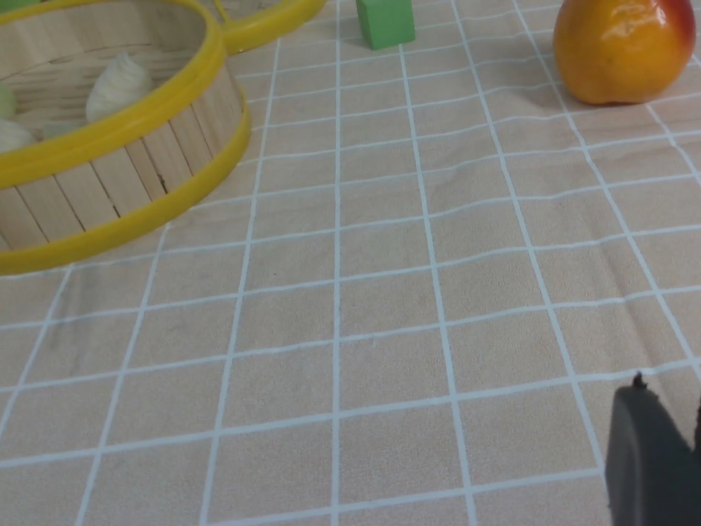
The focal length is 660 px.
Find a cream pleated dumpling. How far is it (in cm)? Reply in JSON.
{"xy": [125, 82], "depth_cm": 41.3}
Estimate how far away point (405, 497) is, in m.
0.240
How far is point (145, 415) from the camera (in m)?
0.281
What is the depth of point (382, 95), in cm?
46.1
